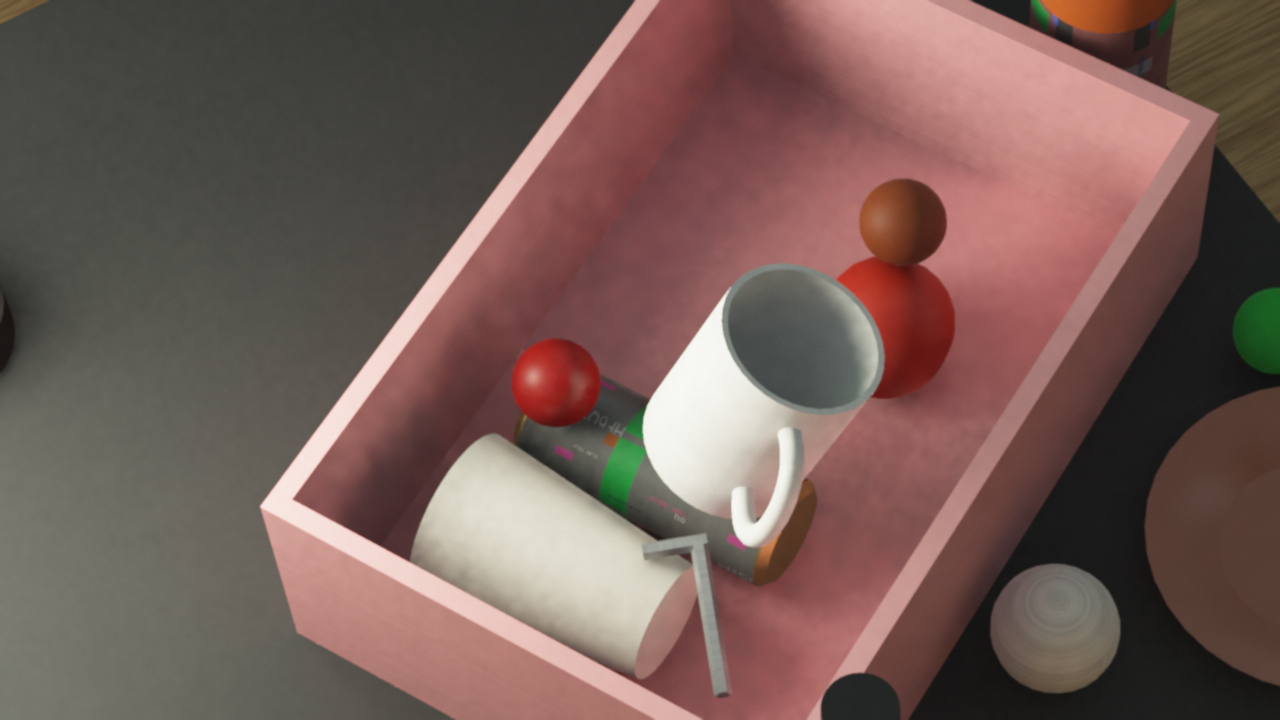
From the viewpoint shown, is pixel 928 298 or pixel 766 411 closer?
pixel 766 411

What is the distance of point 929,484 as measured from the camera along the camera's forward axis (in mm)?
1680

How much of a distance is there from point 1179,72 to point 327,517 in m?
1.08

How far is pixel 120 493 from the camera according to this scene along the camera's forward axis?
170.2 centimetres

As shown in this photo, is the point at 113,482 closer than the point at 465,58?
Yes

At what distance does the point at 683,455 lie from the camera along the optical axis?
1582mm

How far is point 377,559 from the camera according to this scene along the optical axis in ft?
5.06

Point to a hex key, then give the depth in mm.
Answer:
(705, 601), 1576 mm

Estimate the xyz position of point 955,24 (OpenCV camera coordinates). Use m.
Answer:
(0.144, -0.154, 1.678)

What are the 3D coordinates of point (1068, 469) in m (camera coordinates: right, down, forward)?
(0.197, 0.050, 1.684)

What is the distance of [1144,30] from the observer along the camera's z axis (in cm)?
166.5

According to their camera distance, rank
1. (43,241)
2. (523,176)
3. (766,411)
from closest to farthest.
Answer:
(766,411), (523,176), (43,241)

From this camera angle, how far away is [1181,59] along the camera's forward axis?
2526 millimetres

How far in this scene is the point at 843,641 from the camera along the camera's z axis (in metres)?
1.64

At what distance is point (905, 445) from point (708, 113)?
0.684 ft

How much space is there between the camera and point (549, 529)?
5.234 feet

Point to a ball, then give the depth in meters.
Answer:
(1055, 628), 1.583 meters

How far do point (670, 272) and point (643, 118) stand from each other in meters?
0.07

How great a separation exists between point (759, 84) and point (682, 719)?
1.360ft
